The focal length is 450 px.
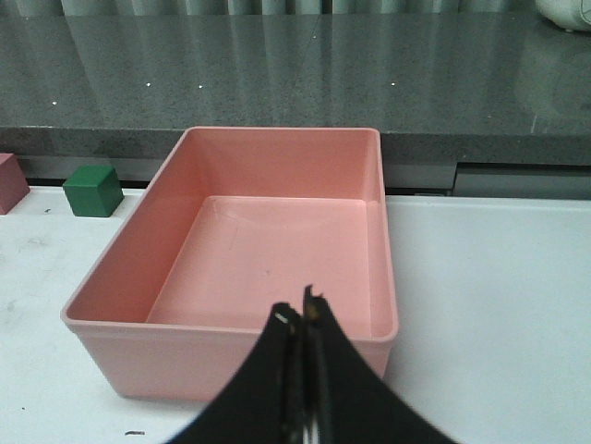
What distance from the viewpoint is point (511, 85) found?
669 mm

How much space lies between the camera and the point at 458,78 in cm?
70.3

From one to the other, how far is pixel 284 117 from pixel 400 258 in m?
0.243

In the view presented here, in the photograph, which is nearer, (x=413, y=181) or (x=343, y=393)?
(x=343, y=393)

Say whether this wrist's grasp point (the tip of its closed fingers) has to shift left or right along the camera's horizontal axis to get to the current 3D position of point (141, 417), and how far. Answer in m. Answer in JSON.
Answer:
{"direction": "left", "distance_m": 0.126}

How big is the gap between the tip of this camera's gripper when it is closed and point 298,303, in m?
0.348

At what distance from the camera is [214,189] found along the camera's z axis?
2.015 ft

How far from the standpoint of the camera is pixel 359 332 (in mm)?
428

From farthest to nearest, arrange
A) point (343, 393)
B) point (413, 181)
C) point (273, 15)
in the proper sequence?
point (273, 15) → point (413, 181) → point (343, 393)

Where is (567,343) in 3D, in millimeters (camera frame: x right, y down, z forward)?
(248, 119, 414)

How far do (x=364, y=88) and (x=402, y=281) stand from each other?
32.9 cm

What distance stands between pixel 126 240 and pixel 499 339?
352mm

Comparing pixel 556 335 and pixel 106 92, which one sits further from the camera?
pixel 106 92

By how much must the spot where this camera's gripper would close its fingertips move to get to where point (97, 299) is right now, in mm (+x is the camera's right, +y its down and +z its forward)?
(-161, 39, 253)

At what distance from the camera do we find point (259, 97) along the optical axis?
0.667 meters

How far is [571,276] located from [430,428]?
0.500 m

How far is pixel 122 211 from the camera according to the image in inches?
23.83

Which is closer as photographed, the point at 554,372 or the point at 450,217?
the point at 554,372

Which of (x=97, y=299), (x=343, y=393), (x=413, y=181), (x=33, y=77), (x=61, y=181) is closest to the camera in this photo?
(x=343, y=393)

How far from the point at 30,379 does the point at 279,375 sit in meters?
0.416

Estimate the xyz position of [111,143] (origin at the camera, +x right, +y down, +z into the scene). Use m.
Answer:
(-0.242, -0.090, 0.611)

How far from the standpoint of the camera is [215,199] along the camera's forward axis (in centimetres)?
61.4

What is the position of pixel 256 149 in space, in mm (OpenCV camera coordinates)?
(-46, -78, 572)

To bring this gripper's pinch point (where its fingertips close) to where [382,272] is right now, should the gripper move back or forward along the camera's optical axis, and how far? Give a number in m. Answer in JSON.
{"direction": "forward", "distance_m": 0.261}

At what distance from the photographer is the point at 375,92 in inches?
26.31

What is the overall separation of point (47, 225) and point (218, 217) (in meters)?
0.220

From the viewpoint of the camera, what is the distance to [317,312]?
0.346 ft
